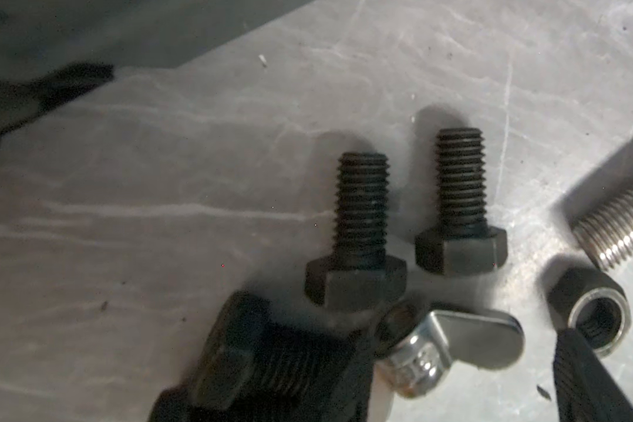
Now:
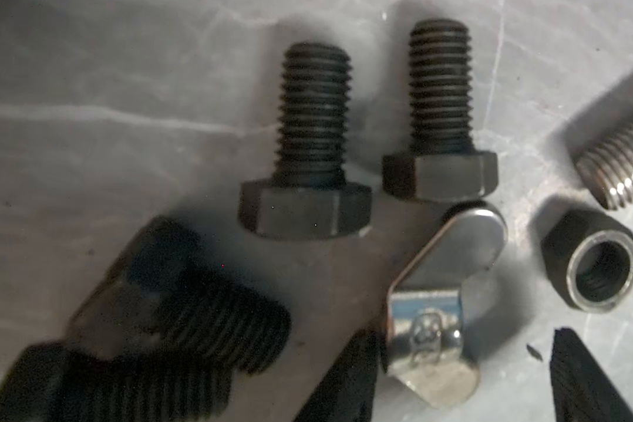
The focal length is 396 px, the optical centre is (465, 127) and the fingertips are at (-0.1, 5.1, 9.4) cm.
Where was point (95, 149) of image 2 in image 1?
[190, 237]
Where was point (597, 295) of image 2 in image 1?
[594, 343]
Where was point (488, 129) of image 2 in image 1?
[498, 204]
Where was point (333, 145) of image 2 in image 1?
[378, 232]
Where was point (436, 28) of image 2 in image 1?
[457, 136]
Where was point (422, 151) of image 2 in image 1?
[447, 234]
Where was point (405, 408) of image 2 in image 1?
out of view
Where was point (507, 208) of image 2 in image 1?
[516, 269]
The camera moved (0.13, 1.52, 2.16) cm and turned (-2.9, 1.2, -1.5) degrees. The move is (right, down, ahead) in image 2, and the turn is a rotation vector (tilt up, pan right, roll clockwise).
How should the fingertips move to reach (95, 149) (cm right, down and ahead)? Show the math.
Same point in image 1: (190, 237)
Lens distortion: small
Without the rotation = (190, 237) rotated by (2.9, -1.2, 1.5) degrees = (178, 210)
Disparity in x = 178 - 95 = 83 px
Pixels from centre = 178 - 465 = -287 px
Depth = (focal length * move right - pixels from centre * move ahead) / disparity = (396 * 0.13 - (-287) * 2.16) / 83 = (51.48 - (-619.92)) / 83 = 671.4 / 83 = 8.1 cm
Right of the camera = (x - centre x) * depth / focal length = (95 - 465) * 8.1 / 396 = -7.6 cm
Down from the camera = (y - centre y) * depth / focal length = (149 - 127) * 8.1 / 396 = 0.4 cm
From the fingertips = (right, down, depth) - fingertips = (-7.6, 0.4, 8.1) - (-0.1, 5.1, 9.4) = (-7.5, -4.7, -1.3) cm
Between the fingers? no
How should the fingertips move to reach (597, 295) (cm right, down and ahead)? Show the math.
Same point in image 1: (594, 343)
Lens distortion: small, but non-square pixels can throw off triangulation
Depth ≈ 9.9 cm
Right of the camera ≈ 3.3 cm
Down from the camera ≈ 3.9 cm
From the fingertips = (right, down, depth) - fingertips = (3.3, 3.9, 9.9) - (-0.1, 5.1, 9.4) = (3.4, -1.2, 0.5) cm
Between the fingers? maybe
